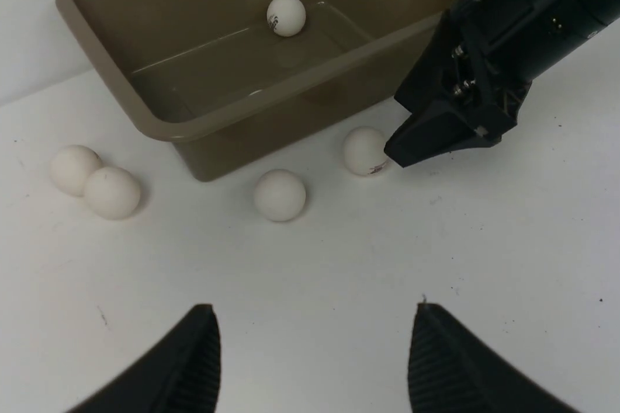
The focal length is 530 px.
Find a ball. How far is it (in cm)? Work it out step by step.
Location: (279, 190)
Edge pixels: (253, 195), (305, 195)
Size in the image = 305 - 253 = 52 px
Actual size: about 3.9 cm
Depth = focal length * actual size / size in the image = 530 * 3.9 / 52 = 39.8 cm
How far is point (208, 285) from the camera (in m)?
0.379
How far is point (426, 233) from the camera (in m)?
0.407
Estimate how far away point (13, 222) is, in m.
0.412
